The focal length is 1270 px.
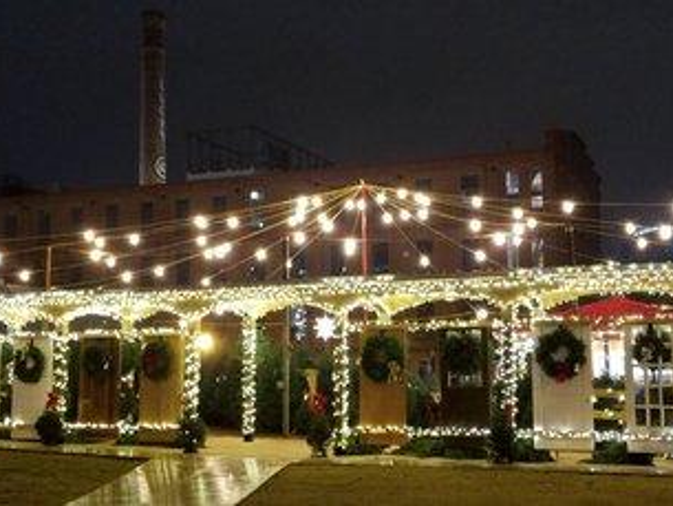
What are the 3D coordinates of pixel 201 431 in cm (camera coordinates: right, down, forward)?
(-223, 296, 2092)

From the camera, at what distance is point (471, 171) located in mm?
60892

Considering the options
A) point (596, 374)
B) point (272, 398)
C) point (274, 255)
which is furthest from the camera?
point (274, 255)

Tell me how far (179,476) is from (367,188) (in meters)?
7.96

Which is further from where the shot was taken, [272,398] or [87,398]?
[272,398]

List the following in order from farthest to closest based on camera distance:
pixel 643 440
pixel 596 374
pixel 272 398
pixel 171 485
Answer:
pixel 272 398
pixel 596 374
pixel 643 440
pixel 171 485

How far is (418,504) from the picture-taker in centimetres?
1306

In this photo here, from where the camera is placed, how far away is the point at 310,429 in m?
19.5

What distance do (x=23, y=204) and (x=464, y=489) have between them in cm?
5829

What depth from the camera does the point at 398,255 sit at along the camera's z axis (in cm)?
6193

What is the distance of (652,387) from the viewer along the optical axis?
61.4 ft

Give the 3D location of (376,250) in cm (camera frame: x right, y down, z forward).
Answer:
(194, -11, 6236)

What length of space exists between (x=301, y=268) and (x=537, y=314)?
43934 mm

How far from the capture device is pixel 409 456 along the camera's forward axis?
772 inches

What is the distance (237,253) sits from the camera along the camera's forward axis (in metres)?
62.0

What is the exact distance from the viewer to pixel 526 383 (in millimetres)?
20586

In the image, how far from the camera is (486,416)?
19.7m

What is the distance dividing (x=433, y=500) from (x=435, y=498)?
0.63ft

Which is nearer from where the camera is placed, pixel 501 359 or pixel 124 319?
pixel 501 359

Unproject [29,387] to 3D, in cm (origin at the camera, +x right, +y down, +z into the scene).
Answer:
(-580, 255, 2377)

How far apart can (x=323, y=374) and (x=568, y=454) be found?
8216 millimetres

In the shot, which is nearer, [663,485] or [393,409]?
[663,485]

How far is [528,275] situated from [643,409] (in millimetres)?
2617
